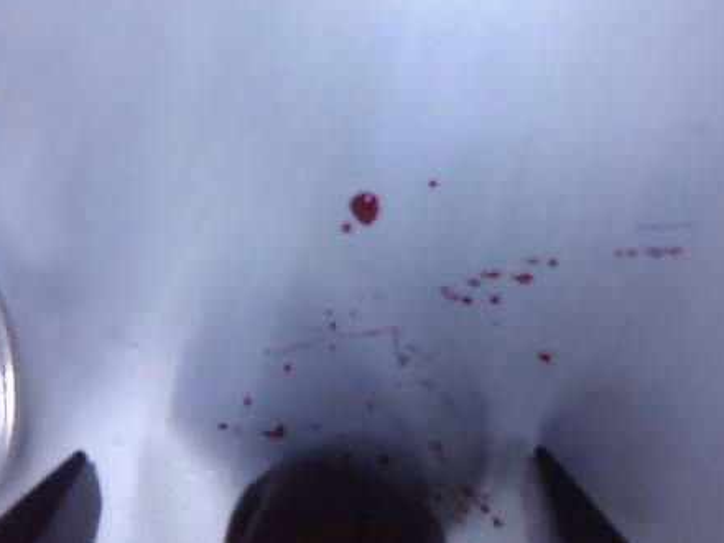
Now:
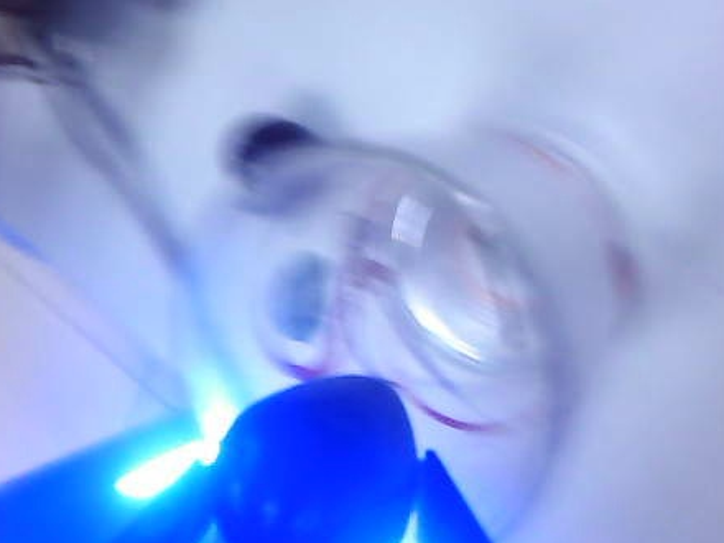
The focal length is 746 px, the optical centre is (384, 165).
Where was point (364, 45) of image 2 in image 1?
out of view
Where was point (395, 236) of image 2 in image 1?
out of view
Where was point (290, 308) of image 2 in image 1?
out of view
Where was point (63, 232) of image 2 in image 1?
out of view
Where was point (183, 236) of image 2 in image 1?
out of view
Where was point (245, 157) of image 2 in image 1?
out of view
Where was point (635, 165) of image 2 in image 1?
out of view
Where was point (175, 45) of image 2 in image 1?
out of view
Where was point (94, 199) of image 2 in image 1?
out of view
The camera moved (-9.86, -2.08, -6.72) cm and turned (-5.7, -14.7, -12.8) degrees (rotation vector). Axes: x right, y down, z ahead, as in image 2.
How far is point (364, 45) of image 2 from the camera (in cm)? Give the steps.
Same point in image 1: out of view, so can't triangulate
Depth by eye ≈ 23.0 cm
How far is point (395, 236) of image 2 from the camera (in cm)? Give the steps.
Same point in image 1: out of view, so can't triangulate
Depth by eye ≈ 22.1 cm
